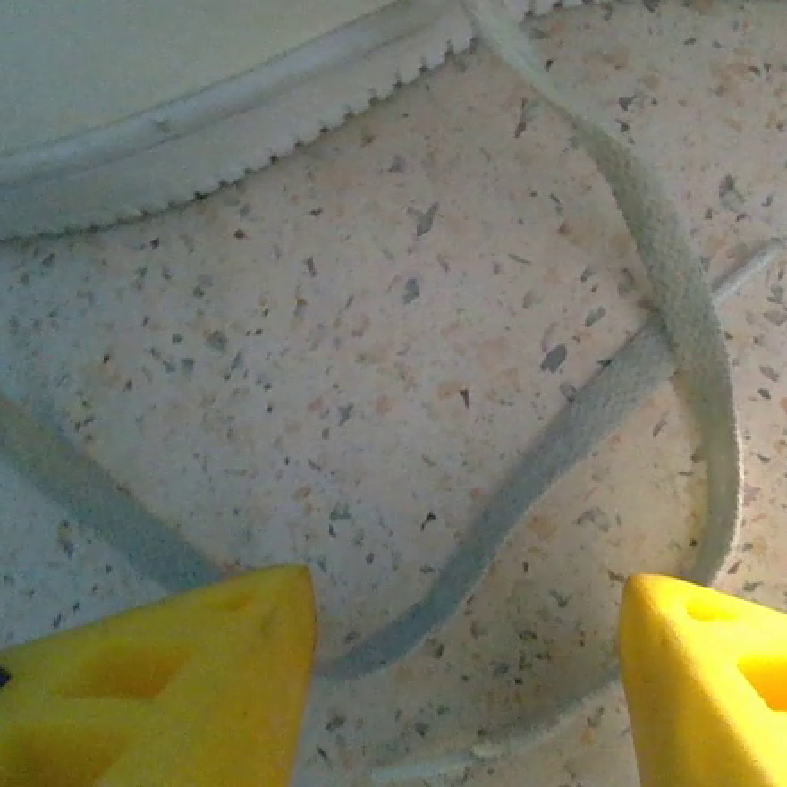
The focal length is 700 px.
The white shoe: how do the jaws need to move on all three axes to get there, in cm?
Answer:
Left by 4.6 cm / up by 6.5 cm / forward by 2.0 cm.
